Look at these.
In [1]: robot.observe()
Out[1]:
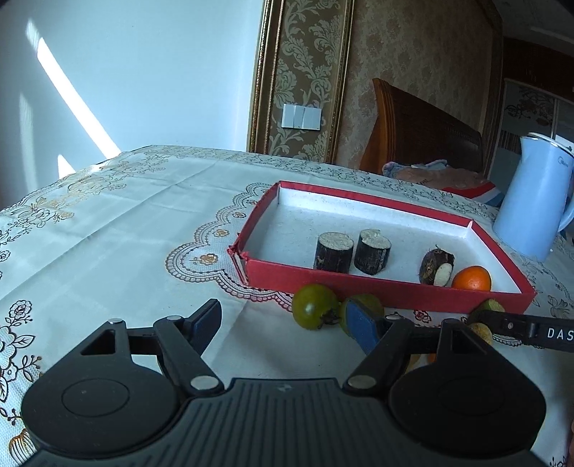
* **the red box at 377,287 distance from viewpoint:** 20 cm.
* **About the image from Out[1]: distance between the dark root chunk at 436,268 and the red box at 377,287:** 7 cm.
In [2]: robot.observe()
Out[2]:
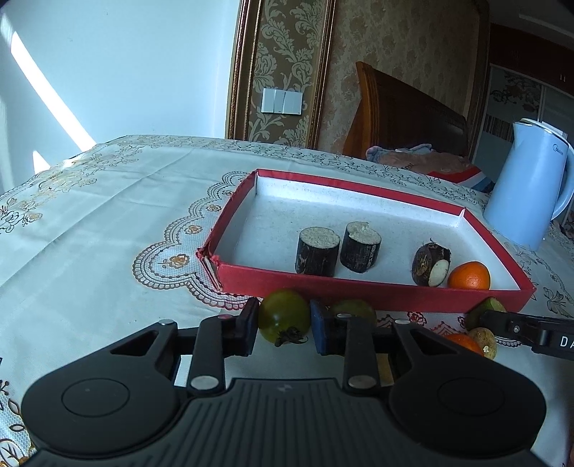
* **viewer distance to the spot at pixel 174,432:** 4 cm.
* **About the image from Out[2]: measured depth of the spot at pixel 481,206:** 50 cm.
